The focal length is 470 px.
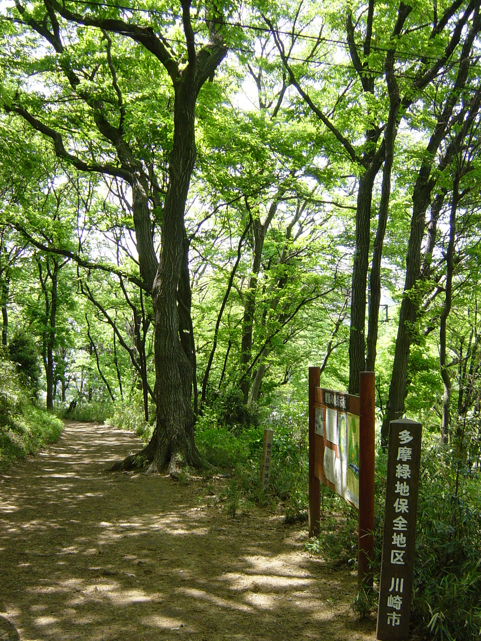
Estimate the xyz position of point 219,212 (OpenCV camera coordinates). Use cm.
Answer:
(-59, -311, 1356)

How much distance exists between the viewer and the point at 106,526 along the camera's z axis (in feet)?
18.3

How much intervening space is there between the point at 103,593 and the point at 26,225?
11.1 m

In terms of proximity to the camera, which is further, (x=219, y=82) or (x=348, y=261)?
(x=348, y=261)

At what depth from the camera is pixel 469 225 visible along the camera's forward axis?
12102mm

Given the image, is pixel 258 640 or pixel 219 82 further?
pixel 219 82

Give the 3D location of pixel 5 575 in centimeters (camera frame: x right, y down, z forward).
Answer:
(-202, 220, 405)

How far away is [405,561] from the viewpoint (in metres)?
2.96

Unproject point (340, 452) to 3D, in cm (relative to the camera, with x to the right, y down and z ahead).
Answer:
(88, 116, 415)

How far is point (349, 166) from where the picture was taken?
417 inches

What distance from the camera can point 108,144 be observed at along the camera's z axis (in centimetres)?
1190

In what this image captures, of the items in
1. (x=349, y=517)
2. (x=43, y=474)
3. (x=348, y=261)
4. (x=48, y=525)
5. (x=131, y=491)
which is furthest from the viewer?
(x=348, y=261)

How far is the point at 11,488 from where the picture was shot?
7570mm

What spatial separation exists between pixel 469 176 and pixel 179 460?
855cm

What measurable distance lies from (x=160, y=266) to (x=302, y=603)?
259 inches

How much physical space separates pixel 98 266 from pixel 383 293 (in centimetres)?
1214

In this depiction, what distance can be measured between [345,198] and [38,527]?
13.3 meters

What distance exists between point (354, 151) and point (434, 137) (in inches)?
73.9

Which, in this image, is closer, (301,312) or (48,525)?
(48,525)

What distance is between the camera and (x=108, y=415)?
79.2ft

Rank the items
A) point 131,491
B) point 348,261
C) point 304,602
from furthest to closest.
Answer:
point 348,261, point 131,491, point 304,602

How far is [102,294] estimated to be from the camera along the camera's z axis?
74.5 feet

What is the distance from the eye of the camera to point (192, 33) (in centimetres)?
707
